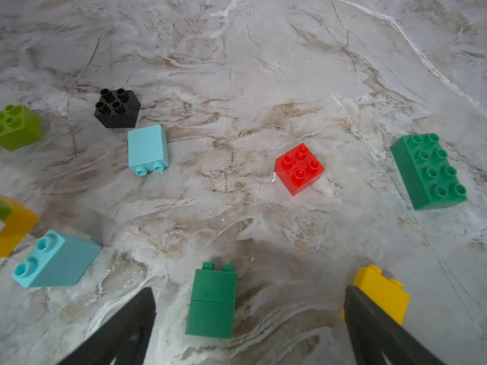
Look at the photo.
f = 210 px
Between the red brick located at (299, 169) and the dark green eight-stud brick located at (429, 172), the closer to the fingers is the red brick.
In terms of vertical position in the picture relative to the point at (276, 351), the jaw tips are further up.
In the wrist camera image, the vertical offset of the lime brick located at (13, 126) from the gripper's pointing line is 0.044 m up.
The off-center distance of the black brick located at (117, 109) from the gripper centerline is 0.133 m left.
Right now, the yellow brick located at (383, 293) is 0.109 m from the gripper tips.
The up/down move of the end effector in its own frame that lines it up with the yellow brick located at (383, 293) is 0.044 m down.
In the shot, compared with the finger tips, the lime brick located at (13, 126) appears higher.
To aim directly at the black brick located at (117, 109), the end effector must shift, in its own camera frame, up.
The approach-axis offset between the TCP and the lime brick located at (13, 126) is 0.133 m.
